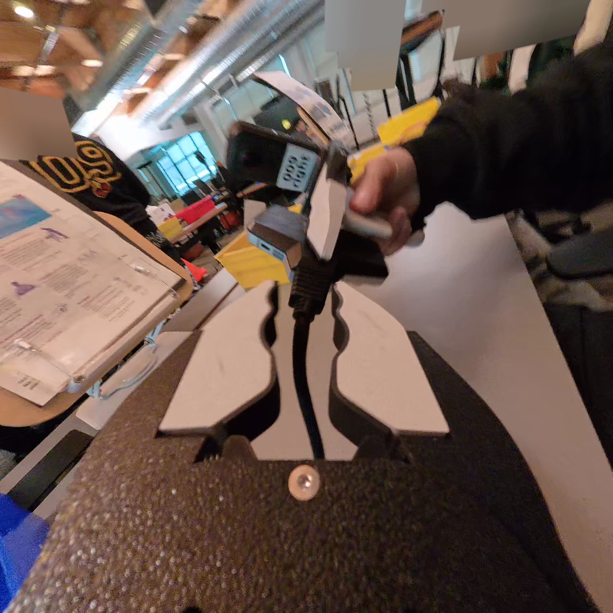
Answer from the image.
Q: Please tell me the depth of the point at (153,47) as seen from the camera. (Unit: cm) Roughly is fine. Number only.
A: 332
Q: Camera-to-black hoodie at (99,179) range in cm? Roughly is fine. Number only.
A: 125
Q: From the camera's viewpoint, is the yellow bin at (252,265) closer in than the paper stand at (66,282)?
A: Nope.
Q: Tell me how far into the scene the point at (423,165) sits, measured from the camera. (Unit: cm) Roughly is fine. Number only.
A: 24
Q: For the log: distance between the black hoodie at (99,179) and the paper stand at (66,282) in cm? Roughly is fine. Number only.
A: 120
